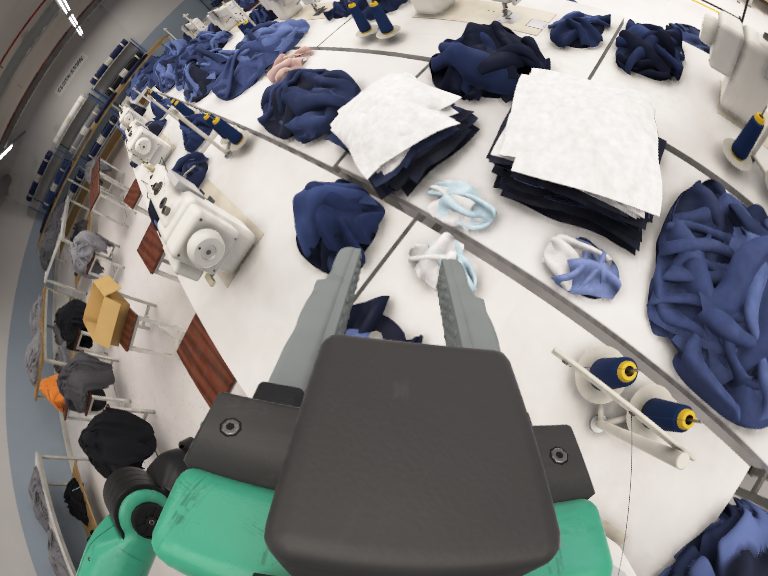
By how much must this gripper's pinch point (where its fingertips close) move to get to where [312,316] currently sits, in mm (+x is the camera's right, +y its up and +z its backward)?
(-32, -20, 61)

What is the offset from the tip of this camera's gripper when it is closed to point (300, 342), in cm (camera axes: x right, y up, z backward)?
(-3.4, -2.7, 7.3)

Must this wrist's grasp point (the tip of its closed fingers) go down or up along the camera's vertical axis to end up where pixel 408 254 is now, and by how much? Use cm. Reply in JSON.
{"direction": "up", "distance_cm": 5.4}

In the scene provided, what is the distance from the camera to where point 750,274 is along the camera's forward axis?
0.258m

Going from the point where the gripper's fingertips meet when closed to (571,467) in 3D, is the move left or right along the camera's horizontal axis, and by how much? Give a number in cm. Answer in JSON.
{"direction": "right", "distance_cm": 3.0}

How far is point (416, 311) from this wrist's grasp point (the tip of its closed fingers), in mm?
424

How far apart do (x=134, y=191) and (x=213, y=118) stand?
2199 mm

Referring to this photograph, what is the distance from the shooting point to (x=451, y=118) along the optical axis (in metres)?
0.602

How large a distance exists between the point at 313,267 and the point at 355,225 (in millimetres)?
152

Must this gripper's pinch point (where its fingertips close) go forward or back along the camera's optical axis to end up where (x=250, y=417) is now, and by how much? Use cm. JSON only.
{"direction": "back", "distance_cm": 11.0}

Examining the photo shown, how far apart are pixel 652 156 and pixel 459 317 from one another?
1.797 feet

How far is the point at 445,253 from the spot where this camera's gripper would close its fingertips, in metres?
0.426

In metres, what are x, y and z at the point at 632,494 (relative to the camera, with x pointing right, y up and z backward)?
(0.407, -0.338, -0.341)

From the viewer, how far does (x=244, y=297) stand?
0.772 meters

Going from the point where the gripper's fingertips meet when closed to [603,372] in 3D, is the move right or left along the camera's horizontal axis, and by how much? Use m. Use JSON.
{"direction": "right", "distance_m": 0.272}

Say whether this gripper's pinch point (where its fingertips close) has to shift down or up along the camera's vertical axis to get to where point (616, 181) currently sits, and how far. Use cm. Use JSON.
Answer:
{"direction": "up", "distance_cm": 15.6}

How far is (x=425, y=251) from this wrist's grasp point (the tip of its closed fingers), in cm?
44.6

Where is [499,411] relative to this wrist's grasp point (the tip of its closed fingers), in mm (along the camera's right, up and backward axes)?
(7, -27, 129)

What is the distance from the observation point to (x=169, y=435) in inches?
71.78

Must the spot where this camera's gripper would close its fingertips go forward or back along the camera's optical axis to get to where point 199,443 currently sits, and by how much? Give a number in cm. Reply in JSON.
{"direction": "back", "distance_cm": 11.8}
